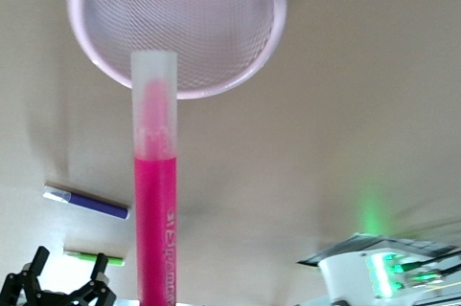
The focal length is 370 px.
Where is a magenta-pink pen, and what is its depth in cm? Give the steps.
Location: (155, 242)
Endpoints: (136, 216), (177, 216)
Size in the image = 177 − 136 = 41 px
Actual size ≈ 1.5 cm
Distance = focal length × actual size ÷ size in the image = 370 × 1.5 ÷ 41 = 13.5 cm
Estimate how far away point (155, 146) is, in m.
0.126
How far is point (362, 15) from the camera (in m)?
0.254
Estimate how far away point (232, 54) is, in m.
0.190
